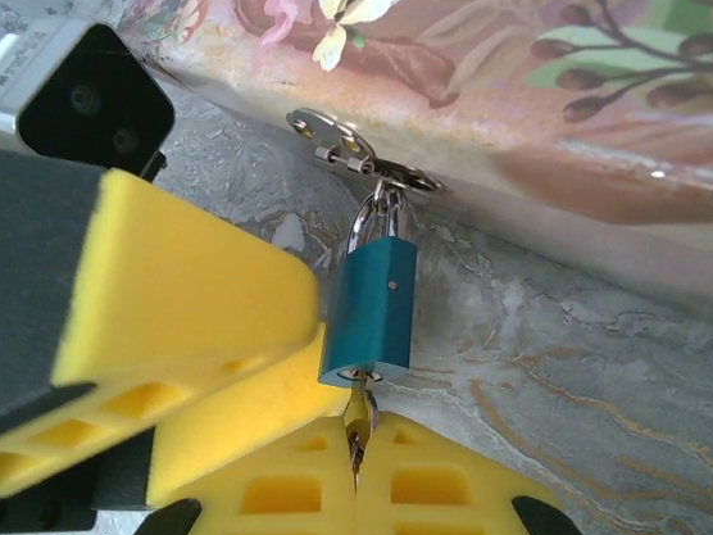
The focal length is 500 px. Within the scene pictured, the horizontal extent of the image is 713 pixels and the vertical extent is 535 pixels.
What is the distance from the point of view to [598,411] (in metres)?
0.12

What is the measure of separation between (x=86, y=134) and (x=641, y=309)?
0.507 feet

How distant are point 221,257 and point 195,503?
0.118 ft

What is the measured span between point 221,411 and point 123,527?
15.2 cm

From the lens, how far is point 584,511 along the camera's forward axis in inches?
4.60

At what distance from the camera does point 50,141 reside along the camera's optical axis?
13.1cm

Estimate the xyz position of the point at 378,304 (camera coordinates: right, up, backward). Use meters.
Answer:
(0.004, -0.007, -0.088)

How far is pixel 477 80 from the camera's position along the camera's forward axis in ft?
0.21

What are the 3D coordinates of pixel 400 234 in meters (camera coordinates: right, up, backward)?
(0.008, 0.006, -0.096)

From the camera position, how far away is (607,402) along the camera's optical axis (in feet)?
0.39

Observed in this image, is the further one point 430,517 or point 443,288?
point 443,288

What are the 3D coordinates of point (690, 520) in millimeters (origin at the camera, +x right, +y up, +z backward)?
(69, -52, -104)

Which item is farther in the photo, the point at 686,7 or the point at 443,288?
the point at 443,288

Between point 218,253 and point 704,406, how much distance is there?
0.347ft

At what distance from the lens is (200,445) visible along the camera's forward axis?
0.12 meters

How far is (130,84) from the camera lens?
148 mm

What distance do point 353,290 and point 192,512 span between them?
0.05 m

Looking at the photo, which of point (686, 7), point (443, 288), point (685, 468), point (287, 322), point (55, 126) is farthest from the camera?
point (443, 288)

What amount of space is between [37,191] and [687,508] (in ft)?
0.45

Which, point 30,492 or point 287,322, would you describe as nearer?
point 287,322

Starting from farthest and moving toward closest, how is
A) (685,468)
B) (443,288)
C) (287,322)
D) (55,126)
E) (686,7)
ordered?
(443,288)
(55,126)
(685,468)
(287,322)
(686,7)

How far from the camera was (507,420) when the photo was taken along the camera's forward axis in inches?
5.27

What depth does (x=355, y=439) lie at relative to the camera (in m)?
0.08
